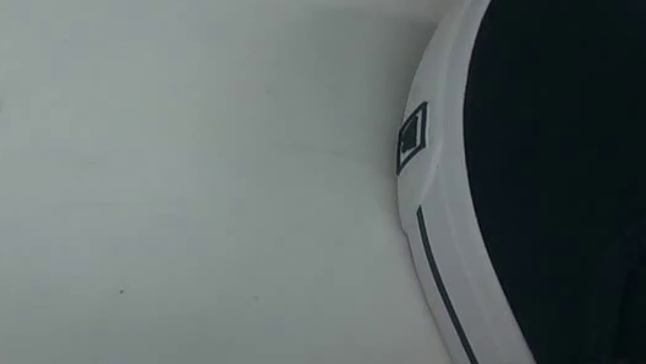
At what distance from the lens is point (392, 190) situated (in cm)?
30.0

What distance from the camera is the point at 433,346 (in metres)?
0.270

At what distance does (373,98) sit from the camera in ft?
1.059

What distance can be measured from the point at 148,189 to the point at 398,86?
0.305ft

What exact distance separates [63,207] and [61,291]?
0.079 ft

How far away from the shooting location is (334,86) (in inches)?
12.60

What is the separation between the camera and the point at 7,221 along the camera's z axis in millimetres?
248

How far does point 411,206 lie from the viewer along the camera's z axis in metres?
0.288

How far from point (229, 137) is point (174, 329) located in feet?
0.211

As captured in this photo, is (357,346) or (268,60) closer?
(357,346)

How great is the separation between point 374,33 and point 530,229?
108 millimetres

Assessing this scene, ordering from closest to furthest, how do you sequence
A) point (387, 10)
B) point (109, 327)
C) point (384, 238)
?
point (109, 327), point (384, 238), point (387, 10)

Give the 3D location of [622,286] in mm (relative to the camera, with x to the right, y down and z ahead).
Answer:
(59, 21, 234)

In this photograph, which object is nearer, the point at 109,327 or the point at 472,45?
the point at 109,327

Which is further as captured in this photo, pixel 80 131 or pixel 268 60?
pixel 268 60

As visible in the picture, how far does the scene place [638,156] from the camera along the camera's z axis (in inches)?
10.12

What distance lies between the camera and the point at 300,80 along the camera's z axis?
0.317 meters

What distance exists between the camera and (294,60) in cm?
32.2

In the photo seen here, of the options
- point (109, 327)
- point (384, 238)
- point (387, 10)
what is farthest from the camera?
point (387, 10)

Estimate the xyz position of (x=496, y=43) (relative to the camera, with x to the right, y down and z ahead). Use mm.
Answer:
(44, -36, 298)

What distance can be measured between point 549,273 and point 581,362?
2.2 cm

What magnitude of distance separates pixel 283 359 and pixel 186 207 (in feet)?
0.150

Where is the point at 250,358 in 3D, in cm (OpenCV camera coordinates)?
(-1.6, 4.0, 24.8)
